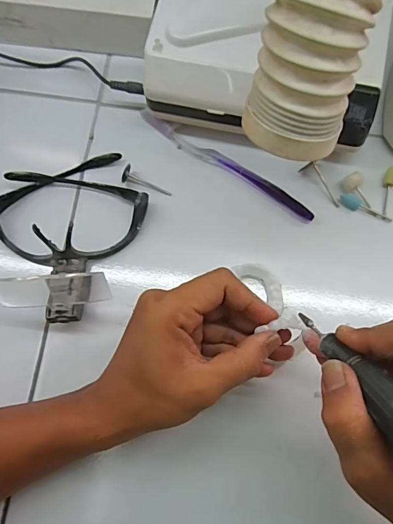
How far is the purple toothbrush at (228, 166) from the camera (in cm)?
36.6
